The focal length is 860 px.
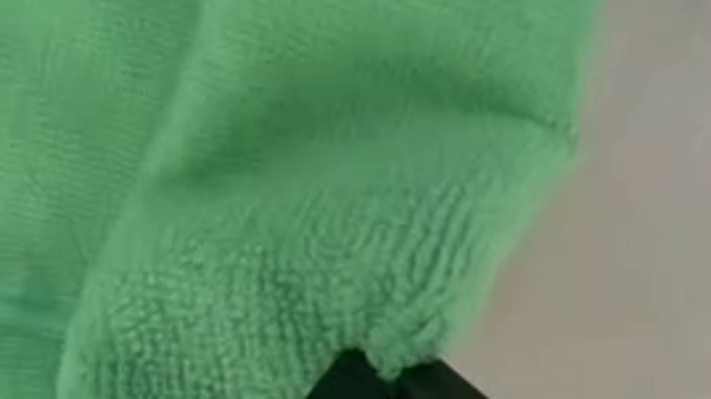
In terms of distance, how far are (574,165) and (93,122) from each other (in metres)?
0.088

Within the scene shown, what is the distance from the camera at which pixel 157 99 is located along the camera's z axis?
145mm

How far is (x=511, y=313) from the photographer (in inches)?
6.51

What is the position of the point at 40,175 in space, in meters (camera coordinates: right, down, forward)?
(-0.055, -0.004, 0.146)

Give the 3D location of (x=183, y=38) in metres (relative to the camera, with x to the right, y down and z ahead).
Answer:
(-0.029, -0.027, 0.145)

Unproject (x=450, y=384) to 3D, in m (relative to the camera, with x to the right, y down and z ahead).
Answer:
(0.010, 0.020, 0.093)

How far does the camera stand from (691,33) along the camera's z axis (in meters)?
0.165

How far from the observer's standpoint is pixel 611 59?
16.3 centimetres

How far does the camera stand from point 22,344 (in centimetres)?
14.7

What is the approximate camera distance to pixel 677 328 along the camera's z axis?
0.560ft

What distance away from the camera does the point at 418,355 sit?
0.102m

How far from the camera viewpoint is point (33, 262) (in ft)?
0.481

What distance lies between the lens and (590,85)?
6.43 inches
